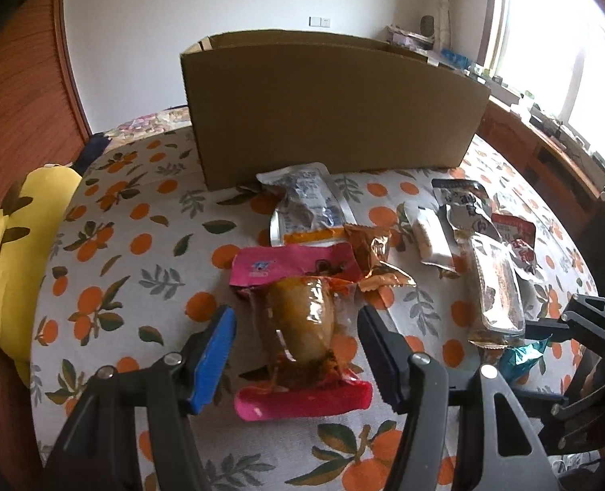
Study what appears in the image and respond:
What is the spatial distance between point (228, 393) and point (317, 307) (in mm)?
68

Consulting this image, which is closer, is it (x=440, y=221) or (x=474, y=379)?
(x=474, y=379)

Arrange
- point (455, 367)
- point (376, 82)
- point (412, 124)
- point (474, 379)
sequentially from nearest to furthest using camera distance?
point (474, 379)
point (455, 367)
point (376, 82)
point (412, 124)

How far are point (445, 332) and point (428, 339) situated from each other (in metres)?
0.016

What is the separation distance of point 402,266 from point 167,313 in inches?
6.47

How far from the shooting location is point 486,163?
0.300 m

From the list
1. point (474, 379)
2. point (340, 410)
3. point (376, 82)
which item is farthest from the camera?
point (376, 82)

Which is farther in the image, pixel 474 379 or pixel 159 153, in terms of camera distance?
pixel 159 153

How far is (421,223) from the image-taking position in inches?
7.06

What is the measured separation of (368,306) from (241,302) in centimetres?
7.7

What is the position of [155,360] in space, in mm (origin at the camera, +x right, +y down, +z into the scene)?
(-86, 68, 115)

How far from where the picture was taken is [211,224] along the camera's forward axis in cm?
18.2

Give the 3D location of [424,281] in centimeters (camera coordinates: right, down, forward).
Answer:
(8.8, 2.6, 16.2)

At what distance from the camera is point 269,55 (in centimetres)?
12.3

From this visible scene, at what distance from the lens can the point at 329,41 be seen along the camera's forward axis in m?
0.288

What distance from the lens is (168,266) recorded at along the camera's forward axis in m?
0.155

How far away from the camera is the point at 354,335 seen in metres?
0.136

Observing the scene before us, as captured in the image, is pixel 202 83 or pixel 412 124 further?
pixel 412 124

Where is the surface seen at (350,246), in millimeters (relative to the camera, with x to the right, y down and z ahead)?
(32, 1, 165)

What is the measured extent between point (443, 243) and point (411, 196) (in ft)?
0.233

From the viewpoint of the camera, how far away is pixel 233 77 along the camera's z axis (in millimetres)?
130

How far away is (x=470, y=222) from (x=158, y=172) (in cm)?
31.6

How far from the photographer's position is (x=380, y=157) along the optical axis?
22.7 centimetres
